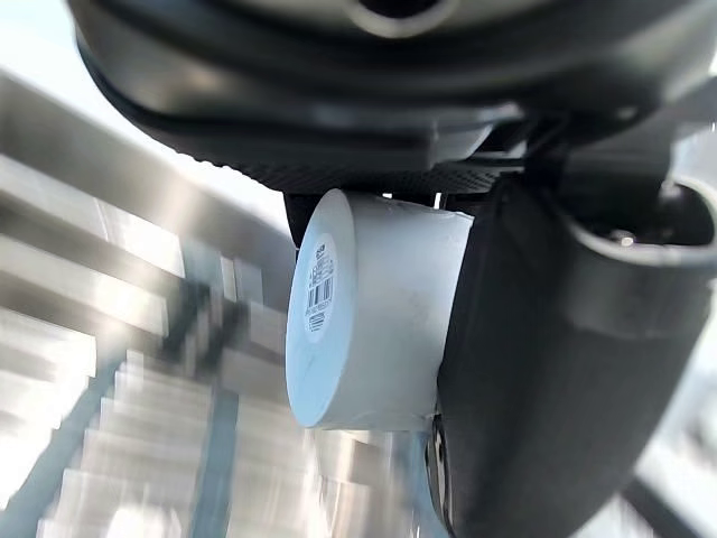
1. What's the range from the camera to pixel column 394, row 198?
Roughly 9 cm.
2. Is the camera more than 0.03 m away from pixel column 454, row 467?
Yes.
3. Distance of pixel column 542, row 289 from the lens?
Roughly 5 cm.
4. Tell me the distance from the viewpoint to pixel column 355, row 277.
Roughly 8 cm.
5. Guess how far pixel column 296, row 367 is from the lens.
Roughly 10 cm.
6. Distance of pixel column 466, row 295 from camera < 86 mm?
Yes.
